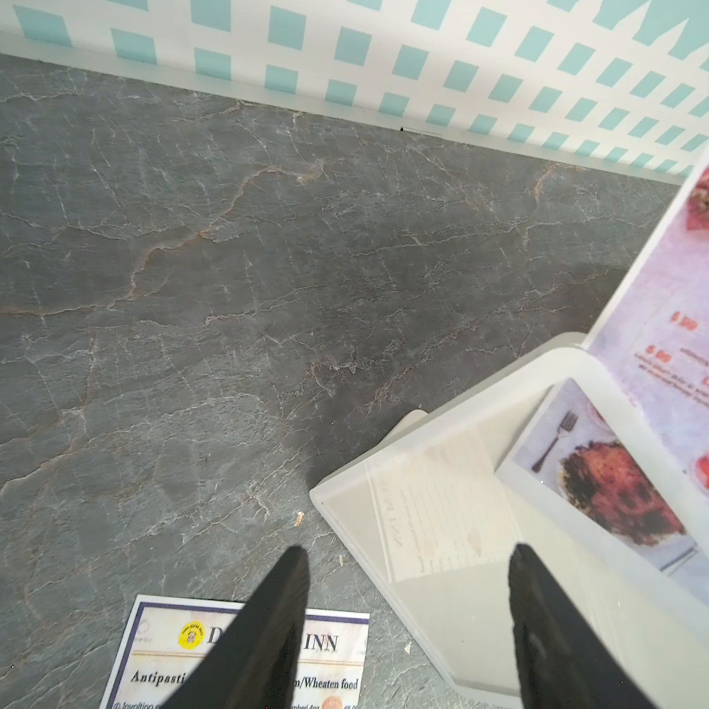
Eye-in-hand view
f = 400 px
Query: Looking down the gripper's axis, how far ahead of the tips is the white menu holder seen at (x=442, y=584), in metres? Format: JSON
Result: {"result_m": 0.074}
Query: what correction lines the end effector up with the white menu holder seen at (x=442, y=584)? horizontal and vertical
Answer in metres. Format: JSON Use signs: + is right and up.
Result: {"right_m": 0.020, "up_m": -0.118}
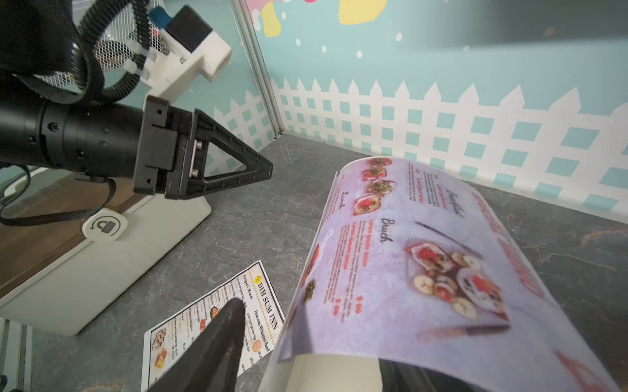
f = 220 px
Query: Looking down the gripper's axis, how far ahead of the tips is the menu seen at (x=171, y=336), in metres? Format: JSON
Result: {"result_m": 0.149}
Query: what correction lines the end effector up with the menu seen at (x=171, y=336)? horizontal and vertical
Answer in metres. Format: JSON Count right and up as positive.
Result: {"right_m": -0.219, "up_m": -0.261}
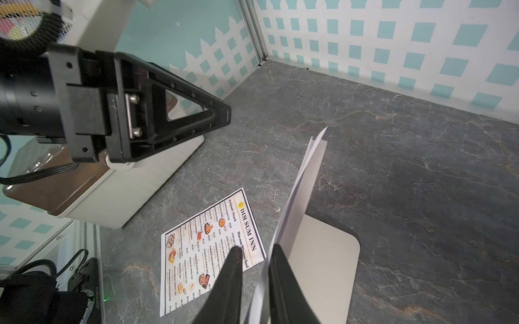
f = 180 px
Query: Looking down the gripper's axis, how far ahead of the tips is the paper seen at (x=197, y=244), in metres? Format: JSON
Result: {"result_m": 0.187}
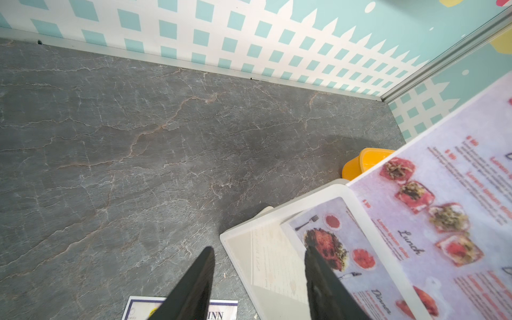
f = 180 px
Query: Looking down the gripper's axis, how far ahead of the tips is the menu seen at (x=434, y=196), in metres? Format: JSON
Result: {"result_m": 0.029}
